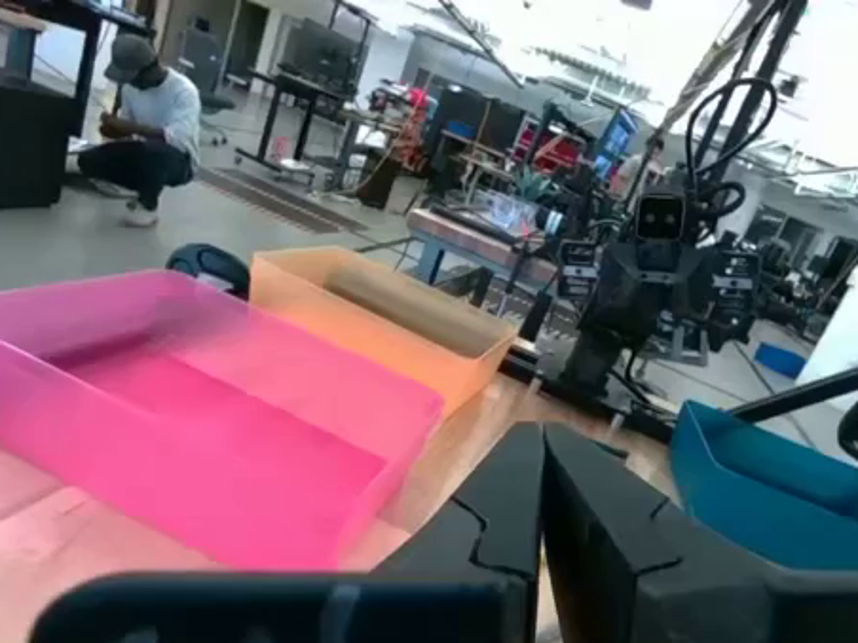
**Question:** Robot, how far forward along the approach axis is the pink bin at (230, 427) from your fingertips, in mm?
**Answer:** 305 mm or so.

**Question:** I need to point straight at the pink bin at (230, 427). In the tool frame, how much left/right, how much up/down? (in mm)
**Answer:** Shift 204 mm left and 153 mm down.

